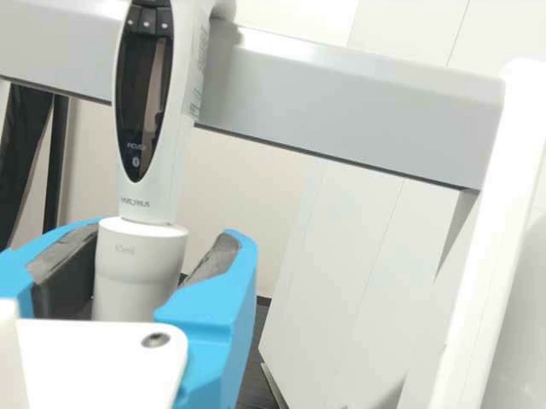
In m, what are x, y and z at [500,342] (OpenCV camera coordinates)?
(0.137, 0.084, 0.230)

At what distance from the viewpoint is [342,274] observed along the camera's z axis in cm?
38.4

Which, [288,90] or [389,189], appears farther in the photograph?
[389,189]

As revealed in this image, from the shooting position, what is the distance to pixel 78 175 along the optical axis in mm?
1130

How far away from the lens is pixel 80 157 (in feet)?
3.652

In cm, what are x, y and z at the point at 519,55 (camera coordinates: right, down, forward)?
(15.5, -9.5, 24.1)

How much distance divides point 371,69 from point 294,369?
370 millimetres

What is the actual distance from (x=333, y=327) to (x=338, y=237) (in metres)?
0.093

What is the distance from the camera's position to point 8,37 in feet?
0.621

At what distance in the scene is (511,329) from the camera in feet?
0.736

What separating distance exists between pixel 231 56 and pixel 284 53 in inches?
0.98

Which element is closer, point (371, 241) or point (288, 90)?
point (288, 90)

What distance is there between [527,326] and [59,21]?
0.301m

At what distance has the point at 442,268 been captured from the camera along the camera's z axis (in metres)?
0.189

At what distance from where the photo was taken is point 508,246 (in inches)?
6.38

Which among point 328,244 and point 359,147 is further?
point 328,244

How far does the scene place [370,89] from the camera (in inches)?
6.75

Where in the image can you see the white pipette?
[147,192]
